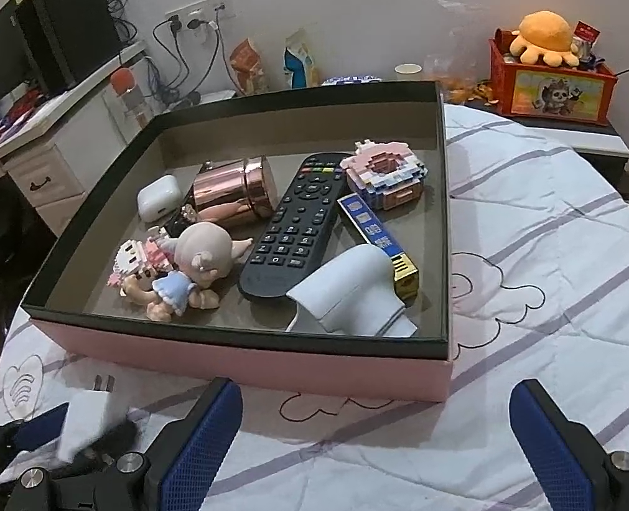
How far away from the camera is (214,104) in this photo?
0.337 m

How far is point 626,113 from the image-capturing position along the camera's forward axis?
91.7 centimetres

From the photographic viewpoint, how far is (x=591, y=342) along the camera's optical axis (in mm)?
164

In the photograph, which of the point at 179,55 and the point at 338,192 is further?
the point at 179,55

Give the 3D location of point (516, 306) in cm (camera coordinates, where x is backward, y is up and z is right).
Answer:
(-19.3, -2.8, 11.2)

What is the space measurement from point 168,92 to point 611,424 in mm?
1480

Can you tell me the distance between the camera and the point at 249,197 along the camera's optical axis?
0.846 ft

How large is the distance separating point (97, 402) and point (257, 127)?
26.4cm

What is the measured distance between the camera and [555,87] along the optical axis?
2.511ft

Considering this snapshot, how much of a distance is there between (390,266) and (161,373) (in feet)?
0.508

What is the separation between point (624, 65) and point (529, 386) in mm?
1313

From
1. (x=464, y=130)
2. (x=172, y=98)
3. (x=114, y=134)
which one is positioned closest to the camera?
(x=464, y=130)

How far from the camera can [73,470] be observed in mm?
140

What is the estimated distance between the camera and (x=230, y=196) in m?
0.258

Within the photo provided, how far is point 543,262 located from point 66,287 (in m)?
0.343

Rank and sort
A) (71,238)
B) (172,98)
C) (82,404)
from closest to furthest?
(82,404)
(71,238)
(172,98)

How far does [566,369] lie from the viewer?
6.31 inches

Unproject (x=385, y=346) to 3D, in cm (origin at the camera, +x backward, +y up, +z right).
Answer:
(-14.2, -3.5, 2.7)

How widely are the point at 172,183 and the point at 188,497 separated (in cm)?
29.0

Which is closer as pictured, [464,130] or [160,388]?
[160,388]

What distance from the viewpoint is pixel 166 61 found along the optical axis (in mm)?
1171

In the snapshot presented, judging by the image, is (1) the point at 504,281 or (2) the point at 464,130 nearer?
(1) the point at 504,281

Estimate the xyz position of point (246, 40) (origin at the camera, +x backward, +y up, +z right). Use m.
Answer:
(-1.068, 0.678, -0.238)
